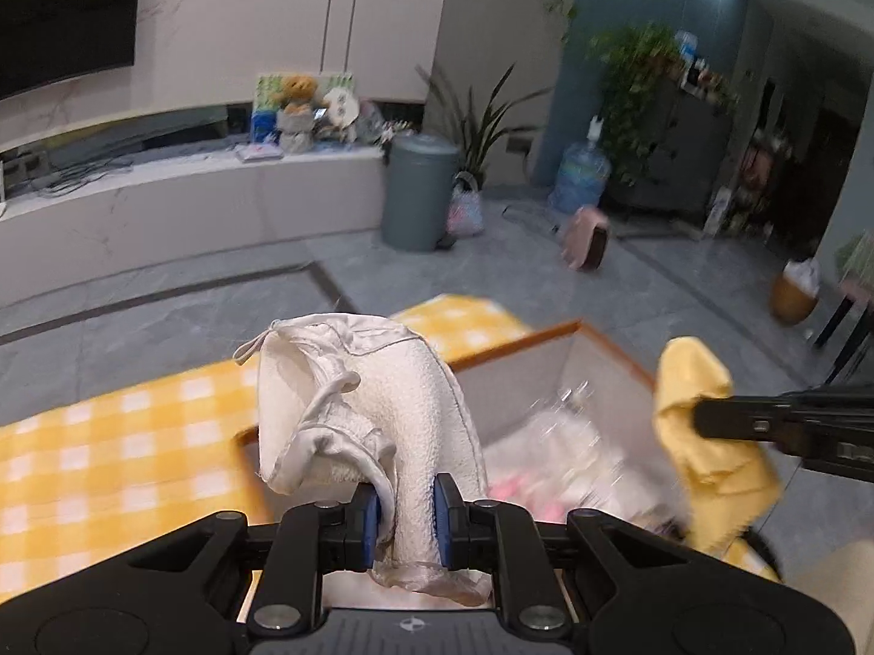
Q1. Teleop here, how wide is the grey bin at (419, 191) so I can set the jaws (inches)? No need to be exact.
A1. Something like 9 in.

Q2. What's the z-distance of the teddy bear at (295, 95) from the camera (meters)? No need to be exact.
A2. I'd estimate 1.38 m.

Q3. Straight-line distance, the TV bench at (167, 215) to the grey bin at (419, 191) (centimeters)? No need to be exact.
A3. My estimate is 87 cm.

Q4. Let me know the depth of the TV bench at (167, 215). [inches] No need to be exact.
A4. That's 50 in.

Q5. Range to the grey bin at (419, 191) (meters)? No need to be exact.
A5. Close to 1.48 m.

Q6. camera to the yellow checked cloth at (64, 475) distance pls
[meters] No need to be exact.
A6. 0.28 m from the camera.

